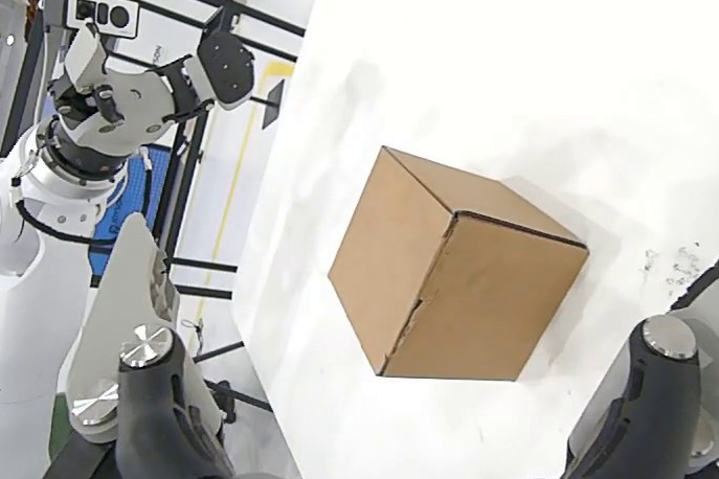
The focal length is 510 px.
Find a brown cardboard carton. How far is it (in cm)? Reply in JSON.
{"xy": [451, 277], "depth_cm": 20.6}
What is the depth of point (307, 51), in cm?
67.4
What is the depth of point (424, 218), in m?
0.211
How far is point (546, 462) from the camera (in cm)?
22.7
